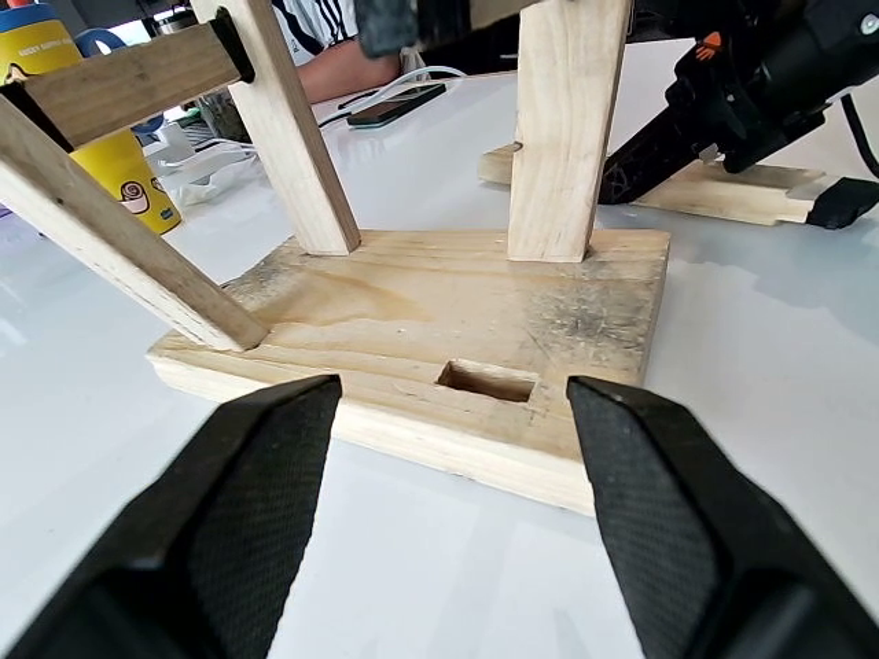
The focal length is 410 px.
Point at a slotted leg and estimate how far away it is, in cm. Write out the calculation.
Location: (572, 40)
Opposite edges: (519, 127), (608, 132)
Apparent size = sqrt((608 - 519)^2 + (132 - 127)^2) = 89 px
Actual size ≈ 3.4 cm
Depth = focal length * actual size / apparent size = 410 * 3.4 / 89 = 15.7 cm
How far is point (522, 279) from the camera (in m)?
0.189
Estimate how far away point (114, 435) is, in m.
0.218
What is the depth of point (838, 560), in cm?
11.0
